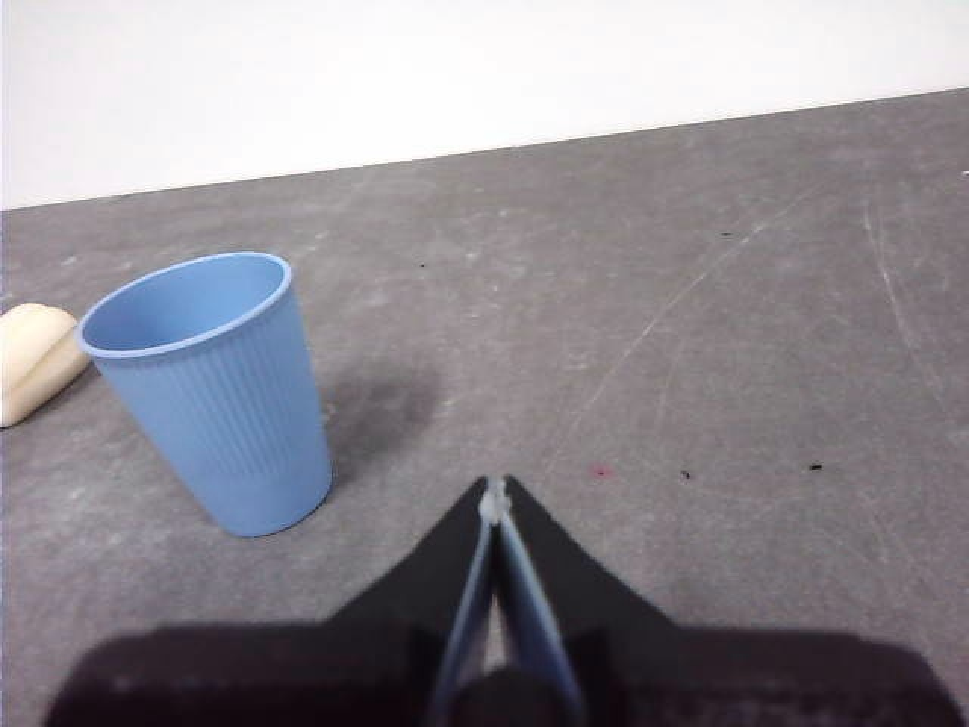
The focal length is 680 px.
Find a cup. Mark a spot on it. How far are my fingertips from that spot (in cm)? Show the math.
Where the fingertips would meet: pixel (496, 493), depth ≈ 13.4 cm
Cup: pixel (197, 344), depth ≈ 24.1 cm
Ahead = object depth - fingertip depth = 24.1 - 13.4 = 10.7 cm
Right of the fingertips ≈ -10.5 cm
Down from the fingertips ≈ -3.2 cm
Straight-line distance = sqrt(ahead^2 + right^2 + down^2) = sqrt(10.7^2 + (-10.5)^2 + (-3.2)^2) = 15.3 cm
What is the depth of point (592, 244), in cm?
49.8
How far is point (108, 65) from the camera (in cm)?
71.9
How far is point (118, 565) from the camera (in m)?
0.300
